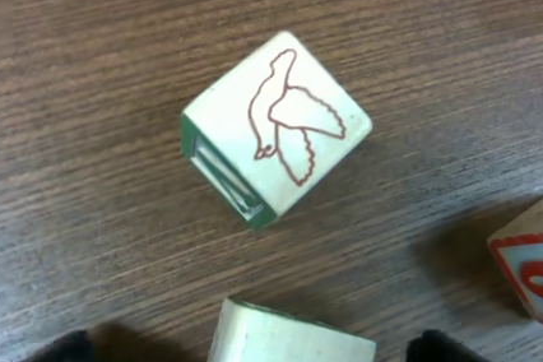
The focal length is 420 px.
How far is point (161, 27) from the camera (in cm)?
11.7
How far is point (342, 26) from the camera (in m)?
0.127
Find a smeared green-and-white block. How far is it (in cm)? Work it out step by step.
Position in the image: (275, 123)
Opposite edges: (223, 78), (317, 180)
Apparent size = sqrt((317 - 223)**2 + (180 - 78)**2) = 139 px
Real size ~ 2.8 cm
Depth = focal length * real size / apparent size = 420 * 2.8 / 139 = 8.5 cm
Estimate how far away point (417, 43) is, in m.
0.131
